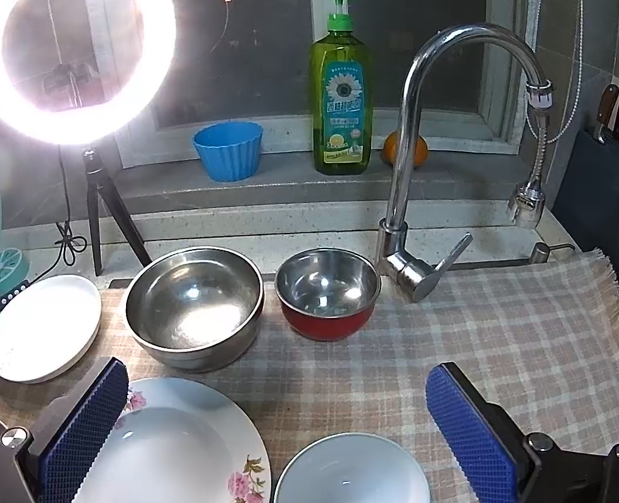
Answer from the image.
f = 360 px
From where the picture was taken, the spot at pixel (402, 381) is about 34.3 cm away.
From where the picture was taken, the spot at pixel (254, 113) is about 60.6 cm away.
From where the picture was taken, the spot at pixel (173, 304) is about 37.5 cm away.
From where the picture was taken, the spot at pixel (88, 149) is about 39.7 cm away.
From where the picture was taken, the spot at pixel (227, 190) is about 54.7 cm away.
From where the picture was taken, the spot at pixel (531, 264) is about 47.0 cm away.
